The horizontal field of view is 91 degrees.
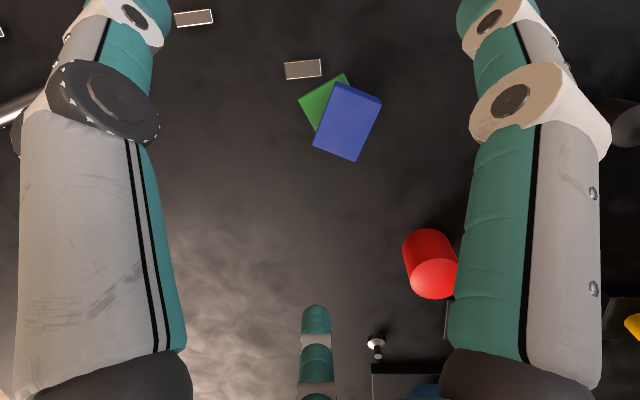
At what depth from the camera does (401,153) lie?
0.320 m

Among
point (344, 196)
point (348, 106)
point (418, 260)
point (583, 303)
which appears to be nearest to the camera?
point (583, 303)

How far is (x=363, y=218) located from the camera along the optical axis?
358 mm

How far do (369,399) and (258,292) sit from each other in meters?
0.272

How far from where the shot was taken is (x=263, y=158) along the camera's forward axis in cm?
33.5

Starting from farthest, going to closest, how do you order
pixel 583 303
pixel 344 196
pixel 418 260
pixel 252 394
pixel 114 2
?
pixel 252 394, pixel 344 196, pixel 418 260, pixel 114 2, pixel 583 303

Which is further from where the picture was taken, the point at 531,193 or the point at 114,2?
the point at 114,2

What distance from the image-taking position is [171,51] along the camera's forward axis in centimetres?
29.4

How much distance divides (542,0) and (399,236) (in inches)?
9.77

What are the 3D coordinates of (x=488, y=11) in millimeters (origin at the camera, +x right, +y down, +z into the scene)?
(44, -49, 82)

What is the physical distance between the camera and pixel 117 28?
7.0 cm

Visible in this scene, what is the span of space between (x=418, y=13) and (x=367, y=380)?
1.614ft

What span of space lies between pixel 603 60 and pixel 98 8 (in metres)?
0.362

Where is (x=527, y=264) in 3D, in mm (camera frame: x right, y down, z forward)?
(28, 9, 43)

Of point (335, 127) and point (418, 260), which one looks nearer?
point (335, 127)

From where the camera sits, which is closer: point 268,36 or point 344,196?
point 268,36

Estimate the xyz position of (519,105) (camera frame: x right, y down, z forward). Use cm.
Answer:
(3.6, -1.7, 5.6)

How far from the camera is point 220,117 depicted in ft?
1.047

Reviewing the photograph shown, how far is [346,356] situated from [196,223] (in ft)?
0.957

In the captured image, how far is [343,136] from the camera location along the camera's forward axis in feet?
0.912

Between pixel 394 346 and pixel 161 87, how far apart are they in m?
0.437

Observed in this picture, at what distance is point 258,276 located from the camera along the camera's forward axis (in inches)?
16.17

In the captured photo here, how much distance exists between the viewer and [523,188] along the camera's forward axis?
0.048 m
